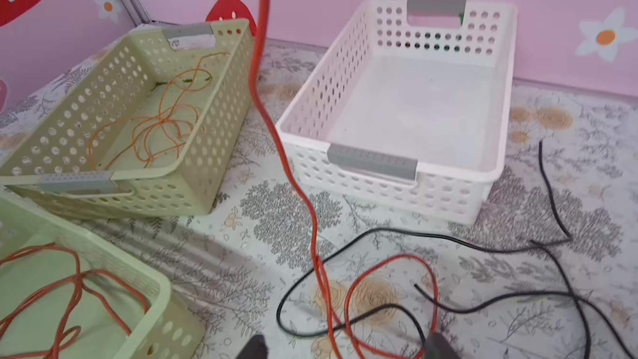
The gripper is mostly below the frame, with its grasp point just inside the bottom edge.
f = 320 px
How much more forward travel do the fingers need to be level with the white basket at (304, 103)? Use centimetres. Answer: approximately 28.5 cm
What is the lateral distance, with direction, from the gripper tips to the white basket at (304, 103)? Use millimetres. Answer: 42 mm to the left
